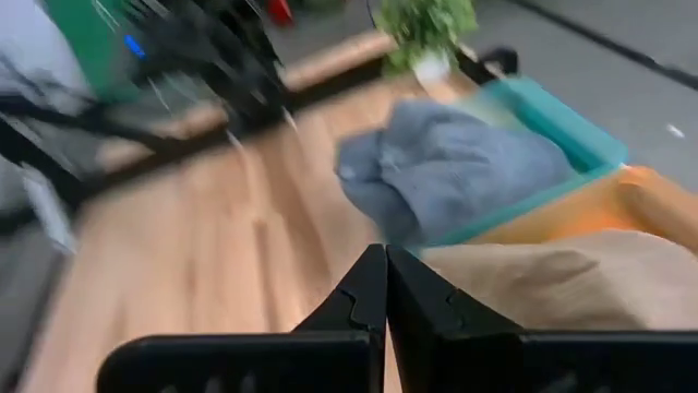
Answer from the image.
**Question:** Distance to pixel (646,60) exceeds distance to pixel (38,340) by how much? (in millimetres)
**Answer:** Pixel (646,60) is 1315 millimetres farther back.

**Question:** Give me the range from the camera to the tan hat at (545,286). (in millimetres)
**Answer:** Estimated at 266 millimetres.

**Question:** What's the camera's distance to pixel (226,318)? (in millimetres)
**Answer:** It's about 416 millimetres away.

**Question:** I want to know how far pixel (579,75) is from the camera. (in millimetres)
**Answer:** 1842 millimetres from the camera.

**Question:** please estimate depth for pixel (327,23)
(in millimetres)
**Answer:** Roughly 2929 millimetres.

**Question:** How far from the camera would you say pixel (271,233) is? (in millimetres)
**Answer:** It's about 486 millimetres away.

**Question:** distance from camera to pixel (225,264)? (in millimetres)
**Answer:** 471 millimetres or so.

